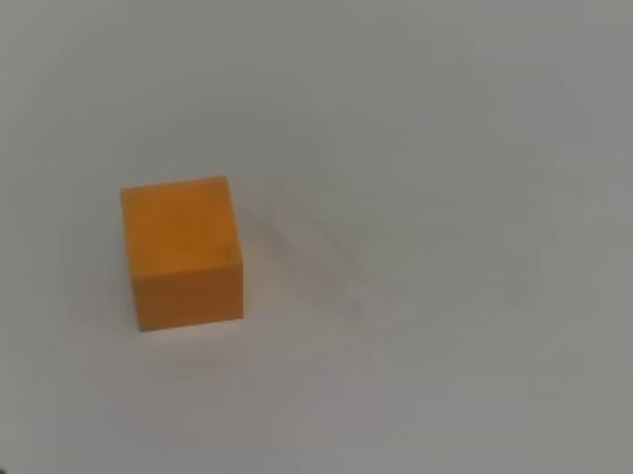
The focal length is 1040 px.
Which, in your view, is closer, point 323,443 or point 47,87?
point 323,443

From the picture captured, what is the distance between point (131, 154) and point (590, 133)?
19.6cm

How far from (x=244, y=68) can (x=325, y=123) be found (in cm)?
4.7

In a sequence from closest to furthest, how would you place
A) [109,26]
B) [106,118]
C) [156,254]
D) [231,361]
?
[156,254] → [231,361] → [106,118] → [109,26]

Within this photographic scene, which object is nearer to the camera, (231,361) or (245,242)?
(231,361)

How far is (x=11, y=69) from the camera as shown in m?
0.458

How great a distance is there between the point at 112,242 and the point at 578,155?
0.650 ft

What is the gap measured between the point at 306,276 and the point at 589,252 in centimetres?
11.4

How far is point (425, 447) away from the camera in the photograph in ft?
1.208

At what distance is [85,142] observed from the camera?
0.438 meters

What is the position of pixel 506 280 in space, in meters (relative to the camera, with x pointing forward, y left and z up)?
(0.409, -0.074, -0.017)

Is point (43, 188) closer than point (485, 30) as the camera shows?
Yes

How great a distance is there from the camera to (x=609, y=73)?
47.4 cm

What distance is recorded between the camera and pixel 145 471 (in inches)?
14.09

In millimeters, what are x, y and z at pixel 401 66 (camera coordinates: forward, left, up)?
(471, -38, 77)

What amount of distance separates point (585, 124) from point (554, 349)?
11.4 centimetres

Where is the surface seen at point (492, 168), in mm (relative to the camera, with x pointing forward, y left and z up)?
(441, -74, 29)

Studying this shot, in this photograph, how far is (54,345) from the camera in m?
0.383

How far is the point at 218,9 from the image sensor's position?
485 millimetres

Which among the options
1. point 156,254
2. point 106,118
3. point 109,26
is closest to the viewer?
point 156,254

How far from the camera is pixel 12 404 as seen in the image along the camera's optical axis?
369 millimetres

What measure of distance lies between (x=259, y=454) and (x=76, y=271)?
103mm

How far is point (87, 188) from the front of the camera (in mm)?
424
